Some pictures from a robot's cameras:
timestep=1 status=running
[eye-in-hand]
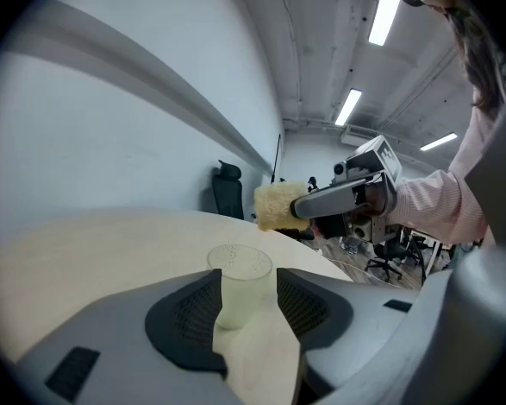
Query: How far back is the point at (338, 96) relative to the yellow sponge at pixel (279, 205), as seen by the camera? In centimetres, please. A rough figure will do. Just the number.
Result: 185
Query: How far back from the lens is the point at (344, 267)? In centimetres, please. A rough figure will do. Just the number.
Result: 193
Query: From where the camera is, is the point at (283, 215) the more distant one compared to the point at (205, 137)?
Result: no
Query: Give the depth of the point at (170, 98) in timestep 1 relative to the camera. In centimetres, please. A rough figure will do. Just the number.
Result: 58
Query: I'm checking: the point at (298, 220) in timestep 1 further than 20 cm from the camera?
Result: no
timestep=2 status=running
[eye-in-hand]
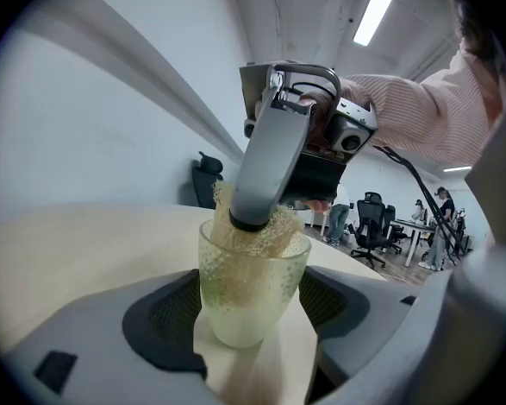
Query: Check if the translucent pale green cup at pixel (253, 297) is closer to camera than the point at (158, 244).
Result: yes
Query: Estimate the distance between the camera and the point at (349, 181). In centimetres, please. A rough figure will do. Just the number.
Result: 367
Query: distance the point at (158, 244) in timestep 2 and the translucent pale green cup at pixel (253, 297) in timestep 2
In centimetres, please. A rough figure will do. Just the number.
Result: 25
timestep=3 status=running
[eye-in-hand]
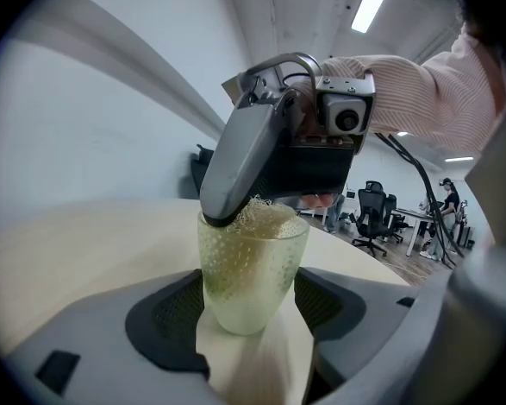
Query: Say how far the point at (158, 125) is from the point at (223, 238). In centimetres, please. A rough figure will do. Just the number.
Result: 92
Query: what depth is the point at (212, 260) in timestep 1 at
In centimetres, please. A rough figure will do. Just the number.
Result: 14
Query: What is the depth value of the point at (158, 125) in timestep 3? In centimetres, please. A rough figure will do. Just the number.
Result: 62
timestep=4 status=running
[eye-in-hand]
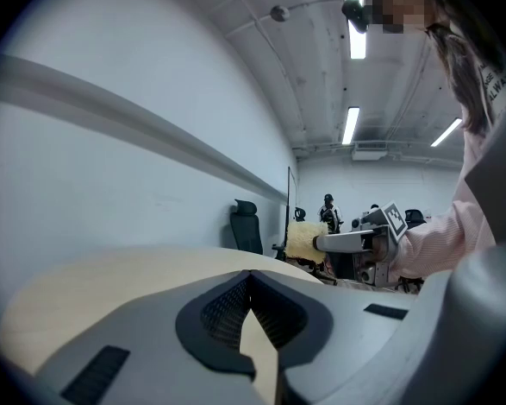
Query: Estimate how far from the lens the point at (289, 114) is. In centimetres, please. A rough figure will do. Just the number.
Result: 233
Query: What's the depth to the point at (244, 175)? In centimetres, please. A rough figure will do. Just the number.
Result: 152
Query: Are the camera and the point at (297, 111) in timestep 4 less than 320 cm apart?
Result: yes
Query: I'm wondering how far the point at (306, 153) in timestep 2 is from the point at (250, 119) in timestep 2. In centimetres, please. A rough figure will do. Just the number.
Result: 8
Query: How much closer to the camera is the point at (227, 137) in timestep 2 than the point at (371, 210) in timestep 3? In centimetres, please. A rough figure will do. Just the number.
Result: 25
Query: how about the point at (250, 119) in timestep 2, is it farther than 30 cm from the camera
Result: no
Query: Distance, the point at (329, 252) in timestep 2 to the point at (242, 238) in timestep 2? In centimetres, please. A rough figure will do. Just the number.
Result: 33
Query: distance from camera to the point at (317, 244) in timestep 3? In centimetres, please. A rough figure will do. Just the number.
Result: 29
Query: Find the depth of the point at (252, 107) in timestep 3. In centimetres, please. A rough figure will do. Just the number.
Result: 8
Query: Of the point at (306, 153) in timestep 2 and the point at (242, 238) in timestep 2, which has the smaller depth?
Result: point at (242, 238) in timestep 2
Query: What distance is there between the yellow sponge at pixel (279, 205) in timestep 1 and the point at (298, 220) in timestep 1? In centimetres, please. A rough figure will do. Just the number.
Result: 3
